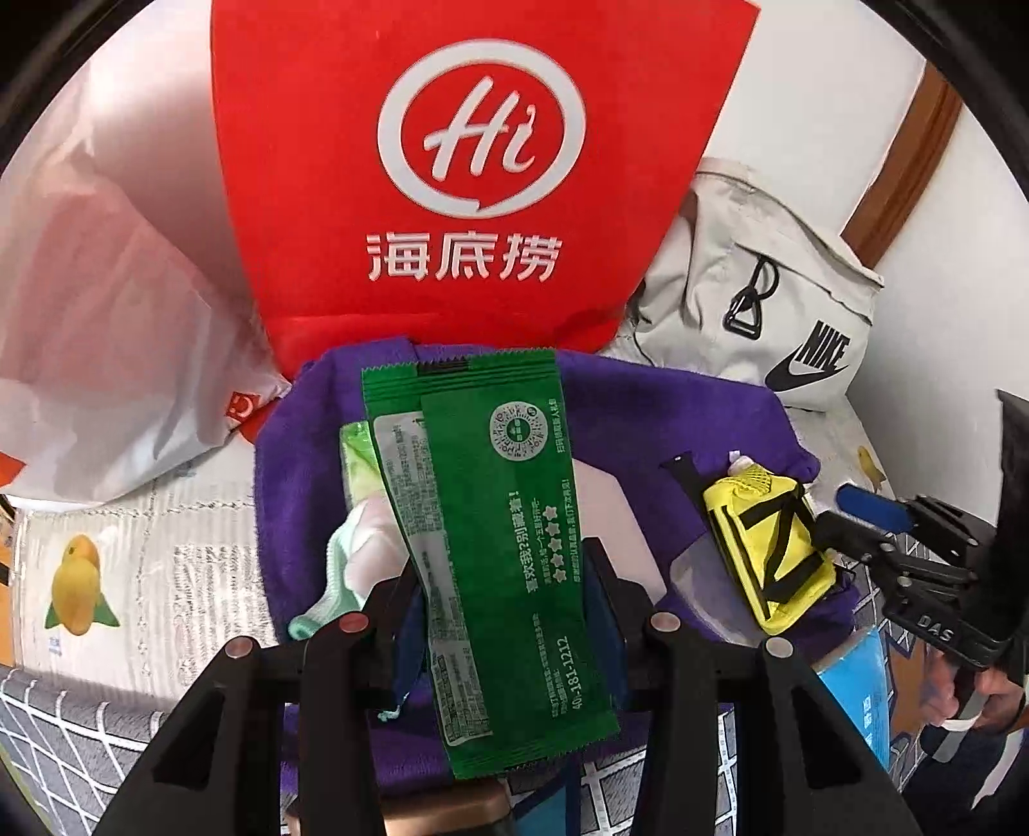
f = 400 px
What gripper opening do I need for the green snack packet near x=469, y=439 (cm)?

4.2

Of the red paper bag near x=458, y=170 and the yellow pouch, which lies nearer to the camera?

red paper bag

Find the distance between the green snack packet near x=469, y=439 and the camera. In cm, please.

9.7

